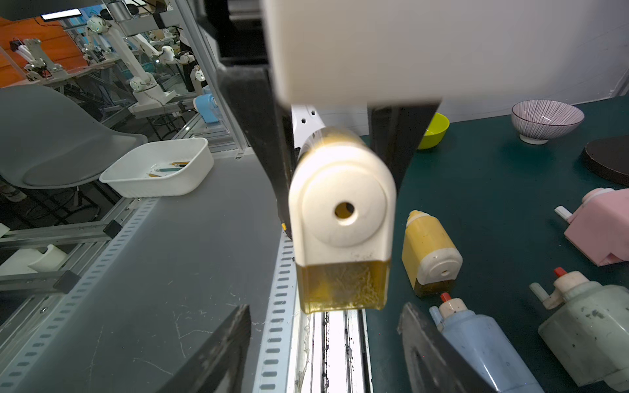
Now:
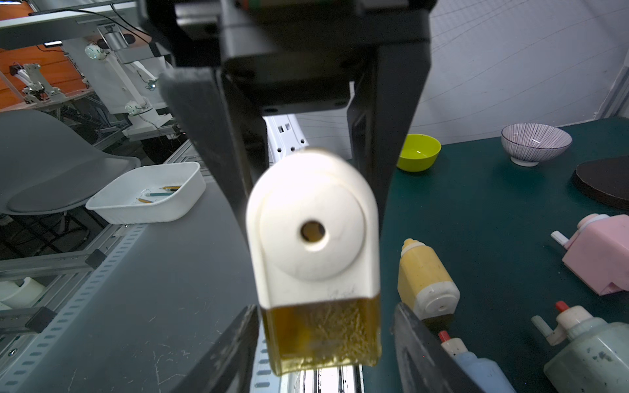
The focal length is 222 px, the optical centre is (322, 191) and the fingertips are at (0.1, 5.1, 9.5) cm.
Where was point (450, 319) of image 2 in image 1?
[452, 285]
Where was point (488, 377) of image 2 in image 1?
[485, 330]
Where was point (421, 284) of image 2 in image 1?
[426, 250]
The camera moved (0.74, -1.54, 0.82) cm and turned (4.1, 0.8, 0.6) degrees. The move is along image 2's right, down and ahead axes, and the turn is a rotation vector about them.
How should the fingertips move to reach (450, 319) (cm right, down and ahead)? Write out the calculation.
Match in image 1: (452, 285)
Lens distortion: small, but non-square pixels can throw off triangulation
Depth by eye ≈ 26.5 cm
Right of the camera ≈ 15.3 cm
Down from the camera ≈ 14.3 cm
Offset = (right, down, depth) - fingertips = (15.3, 14.3, 26.5) - (0.1, 5.1, 9.5) = (15.2, 9.2, 17.0) cm
Would the fingertips close on that exact spot? no
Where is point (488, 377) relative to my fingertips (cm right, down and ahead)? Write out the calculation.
Match in image 1: (485, 330)
Lens distortion: small
With the camera's turn undone = (485, 330) rotated by (-4.1, -0.8, -0.6) degrees = (490, 350)
Shift in y = 350 - 377 = -27 px
Pixels from centre = 350 - 191 = 159 px
Depth = (focal length · move down - pixels from centre · move ahead) / shift = (222 · (-1.54) - 159 · 0.82) / (-27) = (-341.88 - 130.38) / (-27) = -472.26 / (-27) = 17.5 cm
Right of the camera ≈ 13.1 cm
Down from the camera ≈ 13.8 cm
Offset = (right, down, depth) - fingertips = (13.1, 13.8, 17.5) - (0.1, 5.1, 9.5) = (13.0, 8.7, 8.0) cm
Would the fingertips close on that exact spot? no
